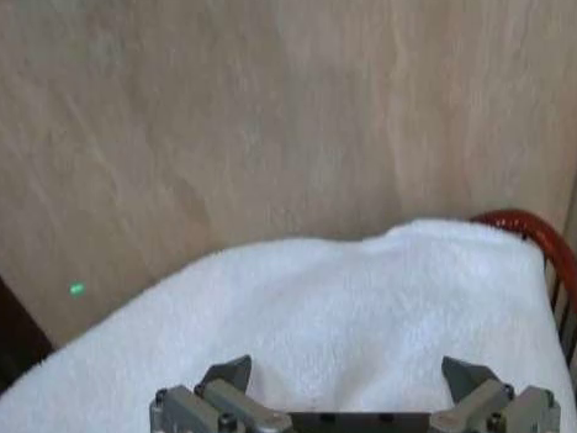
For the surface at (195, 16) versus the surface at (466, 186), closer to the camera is the surface at (195, 16).
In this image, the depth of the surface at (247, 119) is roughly 27 centimeters.
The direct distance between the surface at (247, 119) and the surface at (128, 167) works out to 8 centimeters.
